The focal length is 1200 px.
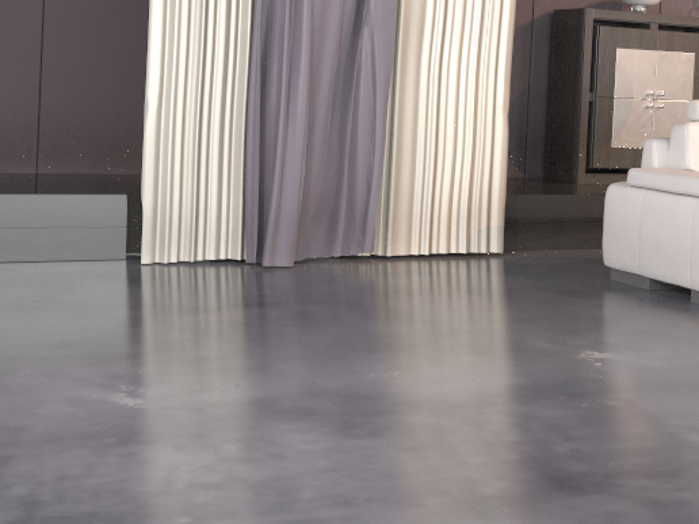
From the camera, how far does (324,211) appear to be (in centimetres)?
570

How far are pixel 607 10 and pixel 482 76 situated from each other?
1.56 m

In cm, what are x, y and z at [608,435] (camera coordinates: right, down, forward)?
(66, 44, 311)

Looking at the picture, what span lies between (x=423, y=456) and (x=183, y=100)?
116 inches

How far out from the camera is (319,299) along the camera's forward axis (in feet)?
15.7

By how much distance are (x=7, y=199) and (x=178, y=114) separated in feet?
2.70

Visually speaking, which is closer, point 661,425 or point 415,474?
point 415,474

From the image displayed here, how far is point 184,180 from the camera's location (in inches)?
216

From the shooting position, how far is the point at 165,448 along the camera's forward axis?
113 inches

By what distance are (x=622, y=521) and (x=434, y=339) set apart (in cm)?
170

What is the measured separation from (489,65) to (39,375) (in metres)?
3.26

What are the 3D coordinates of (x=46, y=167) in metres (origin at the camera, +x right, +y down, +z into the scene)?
(-1.58, -0.50, 6.36)

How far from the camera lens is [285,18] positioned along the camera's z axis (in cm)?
535

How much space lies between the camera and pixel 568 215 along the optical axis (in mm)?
6532

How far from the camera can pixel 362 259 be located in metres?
5.89

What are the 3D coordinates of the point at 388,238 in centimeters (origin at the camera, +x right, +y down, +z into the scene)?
(19, -11, 592)

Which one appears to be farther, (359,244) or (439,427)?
(359,244)

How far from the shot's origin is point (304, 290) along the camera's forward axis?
4983mm

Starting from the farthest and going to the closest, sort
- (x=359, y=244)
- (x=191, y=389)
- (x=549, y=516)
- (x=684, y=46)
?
(x=684, y=46) > (x=359, y=244) > (x=191, y=389) > (x=549, y=516)

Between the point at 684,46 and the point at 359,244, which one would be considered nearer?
the point at 359,244

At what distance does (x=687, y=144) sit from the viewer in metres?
5.40

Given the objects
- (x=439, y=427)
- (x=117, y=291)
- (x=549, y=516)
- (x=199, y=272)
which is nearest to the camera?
(x=549, y=516)

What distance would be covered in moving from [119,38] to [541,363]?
3480 mm
